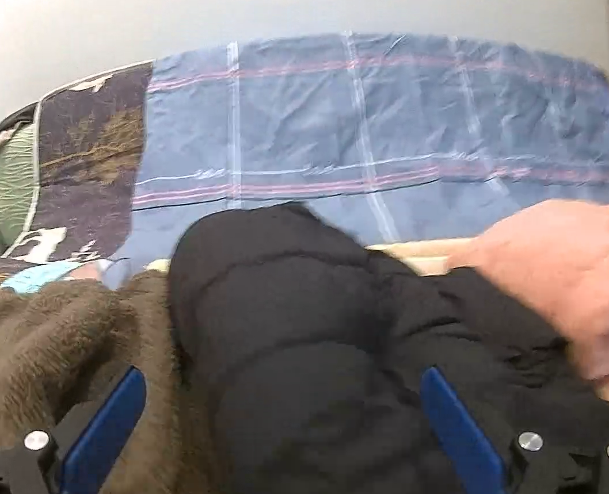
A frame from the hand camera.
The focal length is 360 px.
**Find the blue plaid sheet. Give the pixel, then the depth in cm.**
[368, 133], 82.4 centimetres

**Who's farther from the camera here, the spot at pixel [62, 439] or the spot at pixel [528, 281]?**
the spot at pixel [528, 281]

**Locate a brown fleece garment and estimate the distance from the camera (cm).**
[63, 347], 18.0 centimetres

**Give me the depth of the spot at pixel [356, 22].**
89.8 centimetres

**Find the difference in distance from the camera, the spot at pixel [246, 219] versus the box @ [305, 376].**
can't see any box

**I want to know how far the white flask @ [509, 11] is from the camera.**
no white flask in this image

**Compute the depth of the folded black puffer jacket @ [339, 380] in camera coordinates.**
13.7 centimetres

